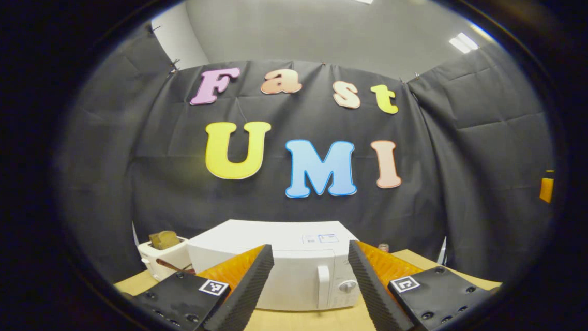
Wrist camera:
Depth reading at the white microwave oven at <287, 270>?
Looks like 292 mm.
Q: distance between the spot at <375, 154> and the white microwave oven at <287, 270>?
Just about 851 mm.
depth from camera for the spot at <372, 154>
Around 895 mm.
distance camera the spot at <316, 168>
Roughly 840 mm.
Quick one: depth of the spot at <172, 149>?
The depth is 753 mm.
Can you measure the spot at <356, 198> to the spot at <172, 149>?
It's about 1076 mm.
